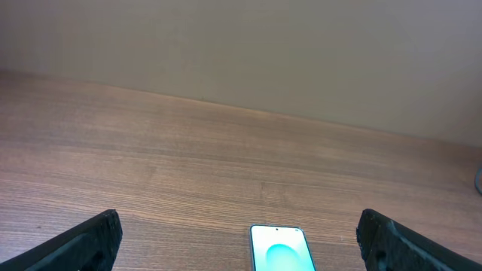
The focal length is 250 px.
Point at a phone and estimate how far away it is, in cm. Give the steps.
Position in the image: (280, 249)
Edge pixels: (251, 248), (308, 248)
Apparent size = 308 - 251 = 57 px
Physical size ≈ 6.9 cm
Distance from the camera = focal length · physical size / apparent size = 250 · 6.9 / 57 = 30.3 cm
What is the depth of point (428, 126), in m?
0.67
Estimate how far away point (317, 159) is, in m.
0.47
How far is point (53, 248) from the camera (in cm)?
6.3
